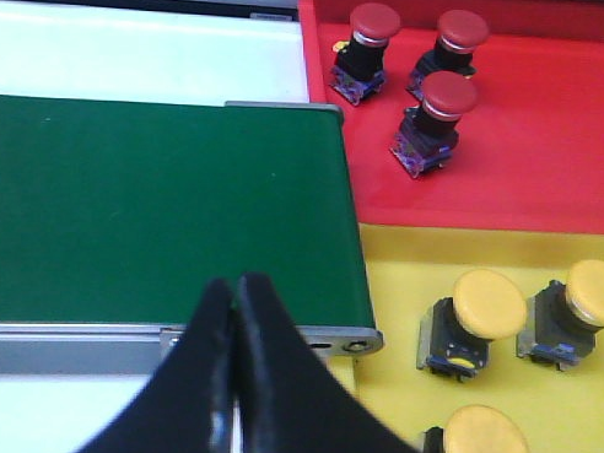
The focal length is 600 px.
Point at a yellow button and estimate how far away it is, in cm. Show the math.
Location: (489, 302)
Endpoints: (453, 304), (524, 304)
Apparent span = 524 − 453 = 71 px
Actual span ≈ 3.6 cm
Depth = focal length × actual span / apparent span = 600 × 3.6 / 71 = 30.4 cm
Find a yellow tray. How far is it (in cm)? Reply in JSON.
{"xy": [571, 413], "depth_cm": 35.6}
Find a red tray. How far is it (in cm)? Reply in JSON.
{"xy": [540, 161], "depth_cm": 47.3}
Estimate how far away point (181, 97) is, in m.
0.488
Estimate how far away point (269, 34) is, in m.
0.546
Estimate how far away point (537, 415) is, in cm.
35.3
